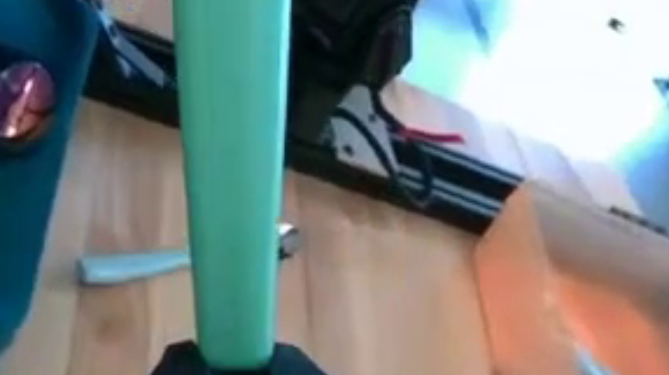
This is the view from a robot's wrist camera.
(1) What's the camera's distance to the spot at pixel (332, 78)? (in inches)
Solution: 20.6
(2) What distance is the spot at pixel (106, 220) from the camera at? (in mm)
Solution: 419
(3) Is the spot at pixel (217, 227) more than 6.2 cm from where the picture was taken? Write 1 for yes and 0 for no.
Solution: 1
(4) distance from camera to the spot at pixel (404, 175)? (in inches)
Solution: 22.9
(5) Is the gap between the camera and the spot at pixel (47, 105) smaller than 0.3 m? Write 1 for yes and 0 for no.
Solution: 0
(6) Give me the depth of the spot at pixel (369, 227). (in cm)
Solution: 54.9
